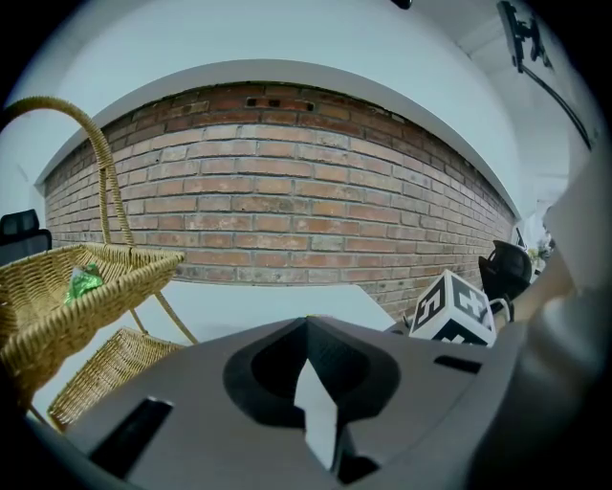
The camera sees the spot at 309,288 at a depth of 50 centimetres.
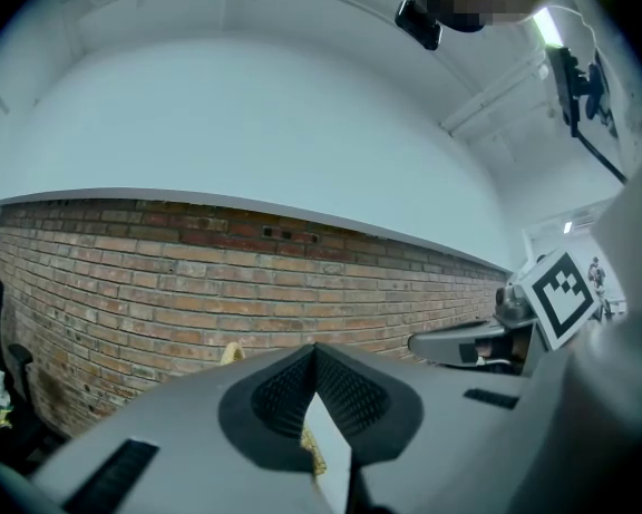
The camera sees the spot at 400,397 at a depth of 5 centimetres.
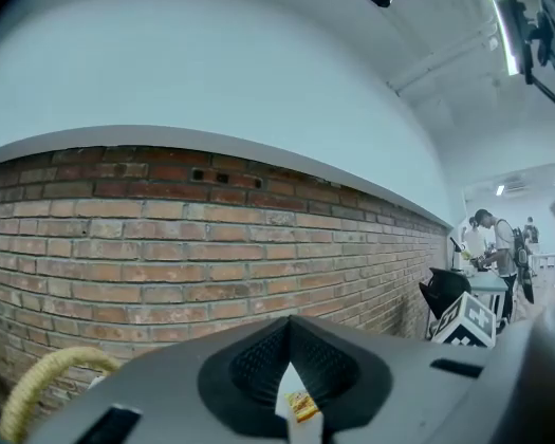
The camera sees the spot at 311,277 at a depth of 57 centimetres.
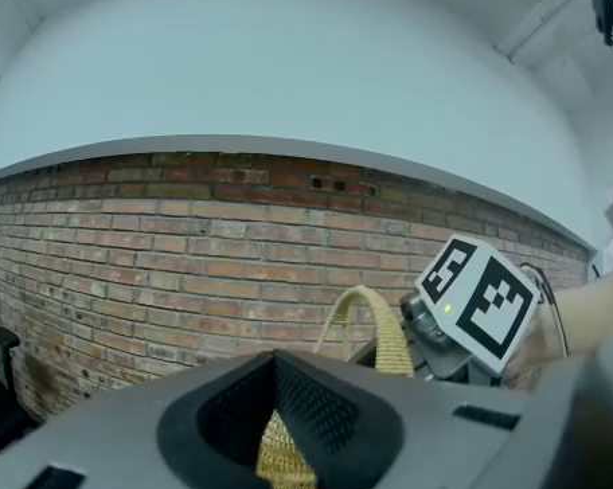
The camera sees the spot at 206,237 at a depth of 56 centimetres.
